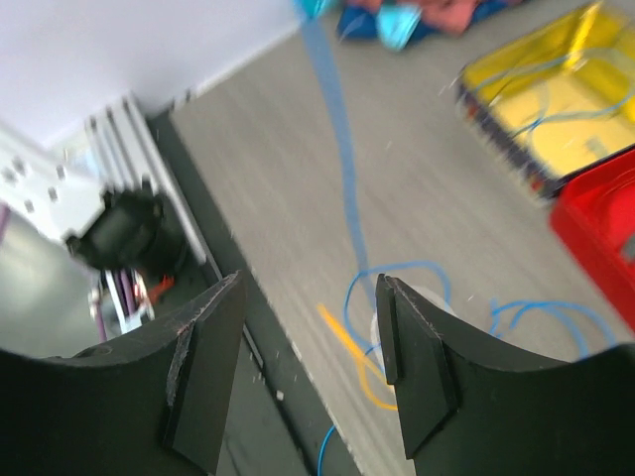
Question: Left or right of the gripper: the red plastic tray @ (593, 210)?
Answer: Right

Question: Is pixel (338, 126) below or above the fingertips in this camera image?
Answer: Above

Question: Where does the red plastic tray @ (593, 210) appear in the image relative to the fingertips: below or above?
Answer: Above

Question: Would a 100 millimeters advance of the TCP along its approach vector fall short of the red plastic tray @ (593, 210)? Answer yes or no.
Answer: Yes

